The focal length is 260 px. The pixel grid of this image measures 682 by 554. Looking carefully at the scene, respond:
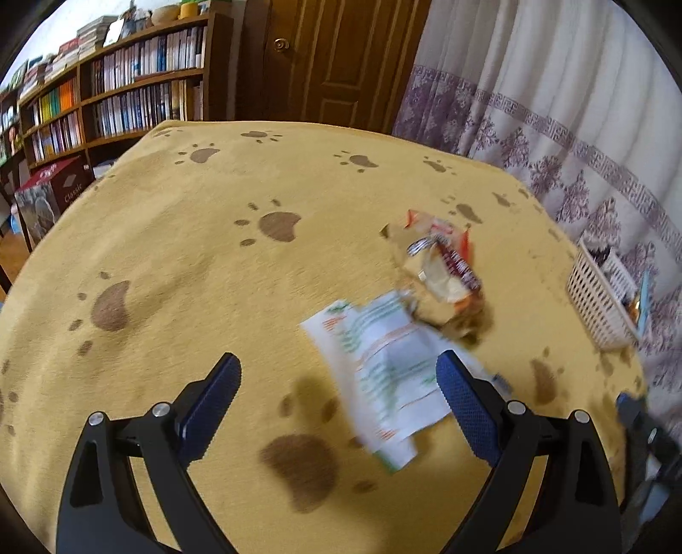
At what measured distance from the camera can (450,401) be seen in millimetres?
92

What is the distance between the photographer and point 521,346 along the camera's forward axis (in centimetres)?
19.2

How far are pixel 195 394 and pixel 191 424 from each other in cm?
1.3

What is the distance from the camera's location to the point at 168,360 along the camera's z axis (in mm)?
133

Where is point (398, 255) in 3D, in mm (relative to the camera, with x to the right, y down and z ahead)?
(43, -19, 183)

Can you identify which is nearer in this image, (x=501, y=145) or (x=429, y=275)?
(x=429, y=275)

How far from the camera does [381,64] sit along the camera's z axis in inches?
36.31

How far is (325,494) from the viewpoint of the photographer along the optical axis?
10.6 cm

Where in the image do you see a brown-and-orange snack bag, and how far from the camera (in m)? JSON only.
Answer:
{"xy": [448, 281], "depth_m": 0.168}

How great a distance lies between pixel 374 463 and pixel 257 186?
273mm

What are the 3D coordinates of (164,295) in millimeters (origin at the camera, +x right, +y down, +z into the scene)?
(-125, 10, 159)

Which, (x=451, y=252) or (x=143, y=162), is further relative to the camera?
(x=143, y=162)

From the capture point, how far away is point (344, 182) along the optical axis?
0.997ft

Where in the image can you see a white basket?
(597, 298)

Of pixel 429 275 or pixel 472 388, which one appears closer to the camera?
pixel 472 388

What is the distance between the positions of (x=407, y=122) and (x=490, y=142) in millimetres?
437

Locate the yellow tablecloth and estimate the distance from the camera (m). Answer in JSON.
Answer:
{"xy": [192, 256], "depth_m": 0.186}

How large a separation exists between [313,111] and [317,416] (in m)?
1.333

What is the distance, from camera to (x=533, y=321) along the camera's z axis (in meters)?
0.214

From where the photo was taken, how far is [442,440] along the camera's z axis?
134 millimetres

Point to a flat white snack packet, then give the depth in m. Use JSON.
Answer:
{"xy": [384, 367], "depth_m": 0.136}
